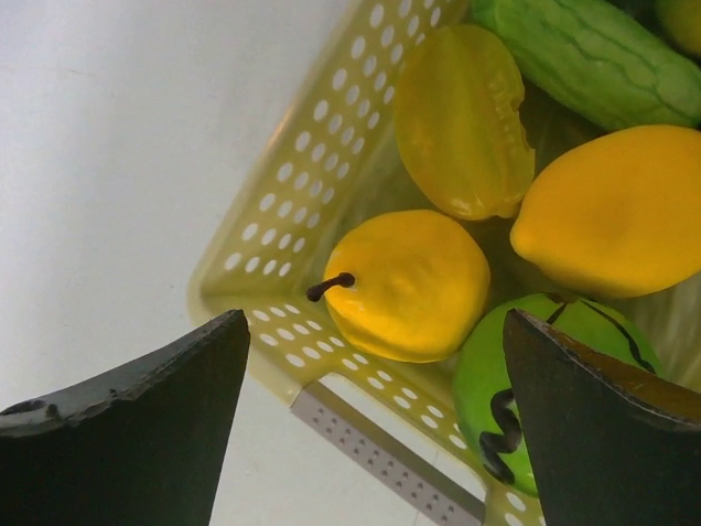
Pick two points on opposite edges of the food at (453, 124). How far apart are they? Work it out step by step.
Actual span ≈ 5.4 cm
Edge pixels: (395, 134), (517, 115)
Apparent span = sqrt((517 - 395)^2 + (134 - 115)^2) = 123 px
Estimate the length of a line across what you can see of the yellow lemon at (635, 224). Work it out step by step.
Actual span ≈ 6.5 cm
Edge pixels: (600, 137), (661, 289)
Apparent span = sqrt((661 - 600)^2 + (289 - 137)^2) = 164 px
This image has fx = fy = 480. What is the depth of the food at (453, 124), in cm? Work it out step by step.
Distance = focal length * actual span / apparent span = 480 * 5.4 / 123 = 21.1 cm
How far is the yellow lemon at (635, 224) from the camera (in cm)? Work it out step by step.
Distance = focal length * actual span / apparent span = 480 * 6.5 / 164 = 19.0 cm
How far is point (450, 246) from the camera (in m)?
0.198
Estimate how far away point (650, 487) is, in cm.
7.1
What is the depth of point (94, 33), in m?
0.323
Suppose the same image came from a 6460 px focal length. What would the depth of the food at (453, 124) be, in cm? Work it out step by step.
Distance = focal length * actual span / apparent span = 6460 * 5.4 / 123 = 283.6 cm
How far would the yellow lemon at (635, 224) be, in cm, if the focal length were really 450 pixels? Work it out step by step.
Distance = focal length * actual span / apparent span = 450 * 6.5 / 164 = 17.8 cm
